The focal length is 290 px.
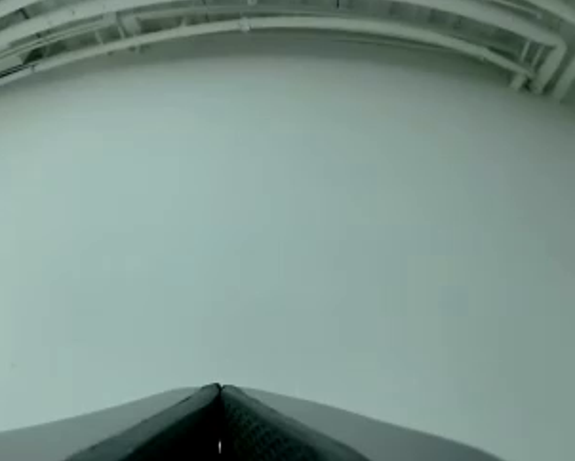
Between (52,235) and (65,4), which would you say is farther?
(65,4)

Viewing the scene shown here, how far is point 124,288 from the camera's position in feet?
2.274

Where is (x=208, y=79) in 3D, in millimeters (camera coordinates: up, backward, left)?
(674, -1156, 323)

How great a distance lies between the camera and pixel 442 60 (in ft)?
4.396

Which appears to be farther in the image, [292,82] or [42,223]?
[292,82]

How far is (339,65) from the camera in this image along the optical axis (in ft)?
4.047

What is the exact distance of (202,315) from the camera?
67.8 cm

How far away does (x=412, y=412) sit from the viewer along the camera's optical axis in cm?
60.1

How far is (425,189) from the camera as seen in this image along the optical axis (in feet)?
3.006

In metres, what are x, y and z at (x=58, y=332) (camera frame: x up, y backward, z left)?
(-0.288, -0.611, 0.633)

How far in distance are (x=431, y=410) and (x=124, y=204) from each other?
3.406ft

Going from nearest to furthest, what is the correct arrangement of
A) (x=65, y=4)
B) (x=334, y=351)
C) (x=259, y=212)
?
(x=334, y=351)
(x=259, y=212)
(x=65, y=4)

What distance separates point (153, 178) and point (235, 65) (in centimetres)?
70.0

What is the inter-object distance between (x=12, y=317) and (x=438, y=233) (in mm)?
1337

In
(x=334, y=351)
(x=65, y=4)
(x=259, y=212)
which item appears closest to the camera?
(x=334, y=351)

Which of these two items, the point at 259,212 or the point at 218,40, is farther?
the point at 218,40

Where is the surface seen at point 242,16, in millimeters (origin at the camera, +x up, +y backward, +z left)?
(1012, -1180, 166)

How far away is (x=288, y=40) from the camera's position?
1.329 meters

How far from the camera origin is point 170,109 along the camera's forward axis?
105.3 centimetres

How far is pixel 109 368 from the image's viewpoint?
58.8cm

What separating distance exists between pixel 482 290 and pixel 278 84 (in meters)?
1.031

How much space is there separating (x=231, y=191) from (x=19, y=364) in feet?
2.751

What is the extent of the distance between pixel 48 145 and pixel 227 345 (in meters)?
1.145
